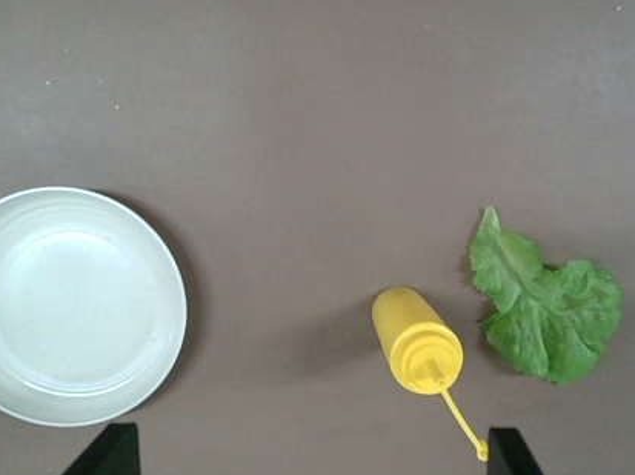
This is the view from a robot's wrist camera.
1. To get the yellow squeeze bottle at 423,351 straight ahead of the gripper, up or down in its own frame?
down
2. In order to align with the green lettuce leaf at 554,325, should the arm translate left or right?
right
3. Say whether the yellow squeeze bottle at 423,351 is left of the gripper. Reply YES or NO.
NO
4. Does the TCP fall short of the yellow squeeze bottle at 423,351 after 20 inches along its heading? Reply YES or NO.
NO
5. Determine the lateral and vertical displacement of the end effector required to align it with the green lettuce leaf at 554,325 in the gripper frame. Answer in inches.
7.3 to the right / 2.7 down
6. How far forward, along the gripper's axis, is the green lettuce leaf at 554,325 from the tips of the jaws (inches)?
13.5
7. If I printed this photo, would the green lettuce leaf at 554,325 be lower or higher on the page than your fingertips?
higher
